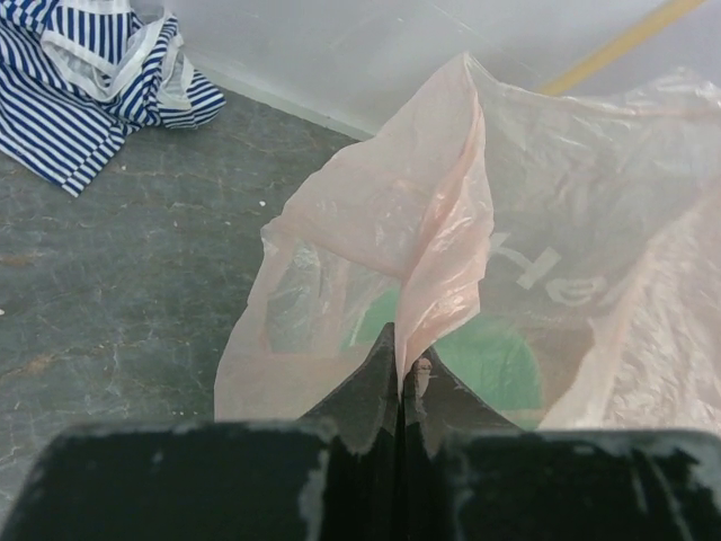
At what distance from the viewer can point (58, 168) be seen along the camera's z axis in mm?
520

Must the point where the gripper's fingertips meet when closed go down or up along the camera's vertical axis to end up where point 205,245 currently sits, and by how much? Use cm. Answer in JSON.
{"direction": "up", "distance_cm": 4.8}

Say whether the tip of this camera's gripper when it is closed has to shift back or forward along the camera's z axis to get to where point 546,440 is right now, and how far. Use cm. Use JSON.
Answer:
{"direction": "back", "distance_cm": 11.7}

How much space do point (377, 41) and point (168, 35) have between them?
243 mm

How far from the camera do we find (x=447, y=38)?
0.605 m

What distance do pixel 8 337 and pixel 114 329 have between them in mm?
82

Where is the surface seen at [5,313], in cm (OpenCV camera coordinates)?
(-31.8, 3.9, 47.0)

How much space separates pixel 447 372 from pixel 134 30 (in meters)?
0.580

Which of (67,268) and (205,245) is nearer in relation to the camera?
(67,268)

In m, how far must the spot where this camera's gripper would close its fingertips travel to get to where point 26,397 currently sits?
0.448

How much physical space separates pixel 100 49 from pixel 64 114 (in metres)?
0.077

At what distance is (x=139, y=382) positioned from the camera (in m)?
0.509

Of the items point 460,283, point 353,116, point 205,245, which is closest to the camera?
point 460,283

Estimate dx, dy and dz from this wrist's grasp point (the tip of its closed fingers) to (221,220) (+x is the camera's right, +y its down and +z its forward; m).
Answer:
(-0.178, -0.079, 0.454)

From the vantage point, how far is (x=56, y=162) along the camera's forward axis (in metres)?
0.520

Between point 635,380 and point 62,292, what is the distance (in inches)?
20.15

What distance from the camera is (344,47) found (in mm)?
629

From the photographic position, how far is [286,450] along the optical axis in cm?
3.3

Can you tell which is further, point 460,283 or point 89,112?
point 89,112

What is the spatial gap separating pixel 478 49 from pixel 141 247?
47.2 centimetres

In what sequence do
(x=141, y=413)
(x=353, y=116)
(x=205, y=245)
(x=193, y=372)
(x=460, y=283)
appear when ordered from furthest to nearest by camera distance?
1. (x=353, y=116)
2. (x=205, y=245)
3. (x=193, y=372)
4. (x=141, y=413)
5. (x=460, y=283)

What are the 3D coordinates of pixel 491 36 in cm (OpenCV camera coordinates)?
(16.6, -29.4, 59.7)

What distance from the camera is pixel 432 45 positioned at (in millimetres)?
616

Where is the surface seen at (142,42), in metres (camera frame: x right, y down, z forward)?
(-0.225, -0.237, 0.529)

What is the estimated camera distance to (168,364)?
528mm

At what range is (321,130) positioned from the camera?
724 mm

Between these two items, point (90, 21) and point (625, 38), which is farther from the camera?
point (90, 21)
